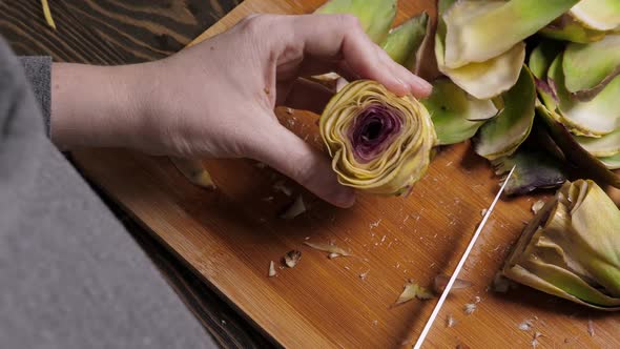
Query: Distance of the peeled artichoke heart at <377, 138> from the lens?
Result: 48.6 cm.
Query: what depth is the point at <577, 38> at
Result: 56.8 cm.
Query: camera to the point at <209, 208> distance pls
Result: 55.4 cm.
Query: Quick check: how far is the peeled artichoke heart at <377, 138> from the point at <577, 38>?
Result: 14.8 cm.
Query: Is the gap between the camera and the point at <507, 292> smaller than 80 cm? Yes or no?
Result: Yes.
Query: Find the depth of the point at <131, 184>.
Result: 55.5 cm.
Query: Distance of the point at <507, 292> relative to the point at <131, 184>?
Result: 19.8 cm.
